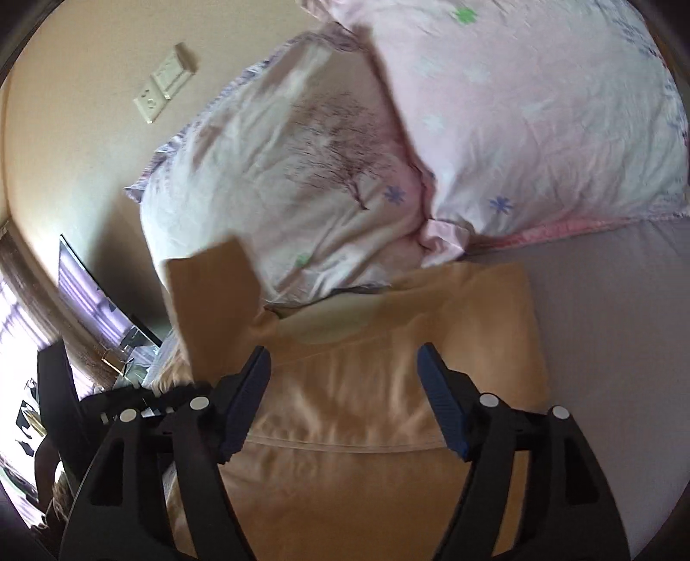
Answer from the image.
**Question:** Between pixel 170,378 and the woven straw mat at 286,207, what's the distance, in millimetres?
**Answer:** no woven straw mat in view

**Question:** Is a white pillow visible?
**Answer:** yes

